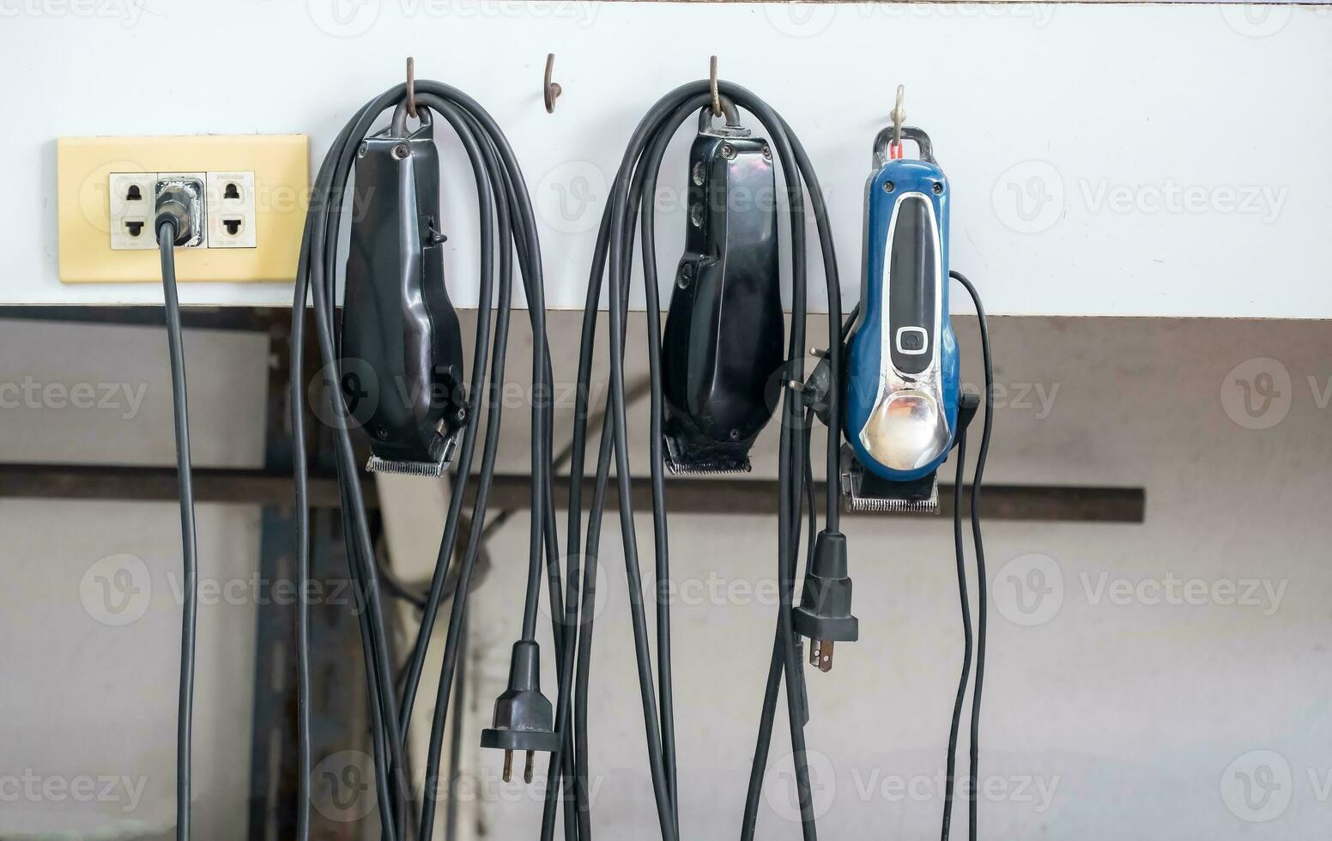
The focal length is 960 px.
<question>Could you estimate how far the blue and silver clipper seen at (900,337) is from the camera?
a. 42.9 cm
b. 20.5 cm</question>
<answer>a</answer>
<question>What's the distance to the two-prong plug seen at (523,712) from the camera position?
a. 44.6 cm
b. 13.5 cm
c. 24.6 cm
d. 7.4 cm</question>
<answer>a</answer>
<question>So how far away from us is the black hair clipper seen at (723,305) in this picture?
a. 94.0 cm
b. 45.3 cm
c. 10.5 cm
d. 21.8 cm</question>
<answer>b</answer>
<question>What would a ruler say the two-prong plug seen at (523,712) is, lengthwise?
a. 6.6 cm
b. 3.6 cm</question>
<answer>a</answer>
